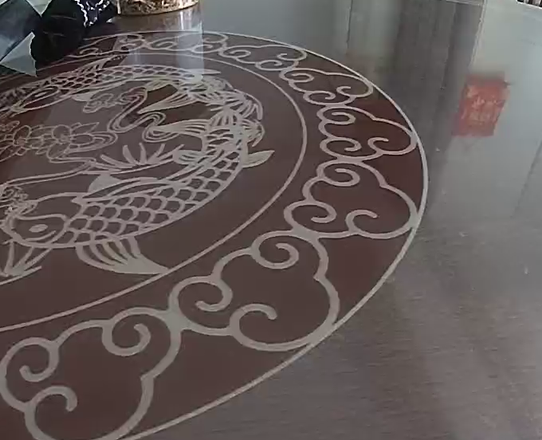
(1) depth of the spot at pixel <249, 394>
Solution: around 12.4 centimeters
(2) depth of the spot at pixel <119, 204>
Solution: around 18.5 centimeters
(3) depth of the spot at pixel <152, 243>
Solution: around 16.8 centimeters
(4) depth of the spot at pixel <247, 425>
Solution: around 11.7 centimeters
(5) depth of the spot at pixel <493, 91>
Solution: around 29.6 centimeters
